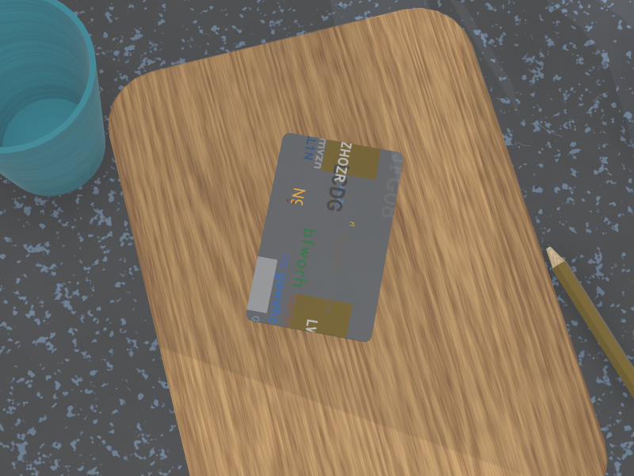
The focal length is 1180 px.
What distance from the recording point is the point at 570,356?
0.496 metres

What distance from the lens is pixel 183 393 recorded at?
19.32 inches

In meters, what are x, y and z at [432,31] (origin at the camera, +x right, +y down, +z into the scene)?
(0.052, -0.094, 0.537)

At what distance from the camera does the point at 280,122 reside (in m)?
0.524

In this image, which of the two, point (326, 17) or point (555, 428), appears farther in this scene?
point (326, 17)

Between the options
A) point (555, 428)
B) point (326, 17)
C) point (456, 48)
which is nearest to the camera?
point (555, 428)

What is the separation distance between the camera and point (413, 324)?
49.9 cm

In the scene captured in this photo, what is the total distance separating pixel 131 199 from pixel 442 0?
274 mm

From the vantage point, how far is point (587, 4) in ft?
2.303

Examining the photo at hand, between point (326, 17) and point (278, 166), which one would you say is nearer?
point (278, 166)

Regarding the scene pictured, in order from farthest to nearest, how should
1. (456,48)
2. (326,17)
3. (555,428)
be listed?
(326,17), (456,48), (555,428)

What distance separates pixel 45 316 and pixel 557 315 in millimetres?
291

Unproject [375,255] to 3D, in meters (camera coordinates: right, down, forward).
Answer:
(0.025, 0.007, 0.507)

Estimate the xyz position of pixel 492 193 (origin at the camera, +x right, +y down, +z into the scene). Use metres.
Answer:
(0.077, -0.020, 0.516)

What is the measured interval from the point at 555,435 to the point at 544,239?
0.640 feet

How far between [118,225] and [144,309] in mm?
51

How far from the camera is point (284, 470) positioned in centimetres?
48.2

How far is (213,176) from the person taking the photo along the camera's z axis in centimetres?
51.7

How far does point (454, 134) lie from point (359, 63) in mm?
54

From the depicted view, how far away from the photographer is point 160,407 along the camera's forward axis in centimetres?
63.5

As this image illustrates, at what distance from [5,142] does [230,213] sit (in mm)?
216

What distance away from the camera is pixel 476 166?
51.9 centimetres

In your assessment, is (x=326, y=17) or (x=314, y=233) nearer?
(x=314, y=233)
